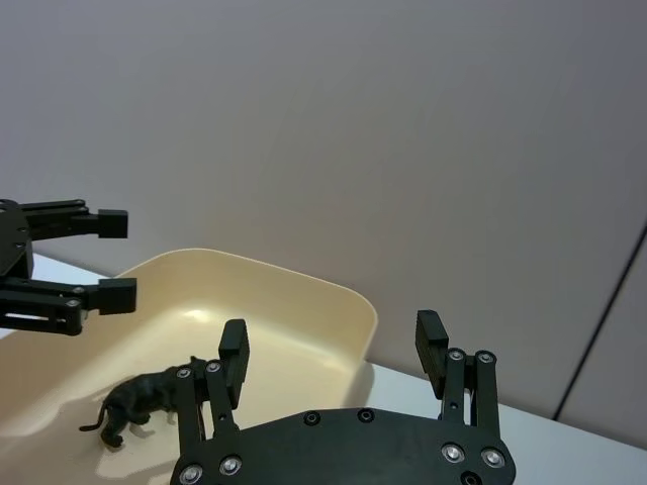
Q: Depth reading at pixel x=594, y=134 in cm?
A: about 29.3 centimetres
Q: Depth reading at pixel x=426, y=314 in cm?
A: about 17.4 centimetres
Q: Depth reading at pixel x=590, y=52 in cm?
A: about 27.7 centimetres
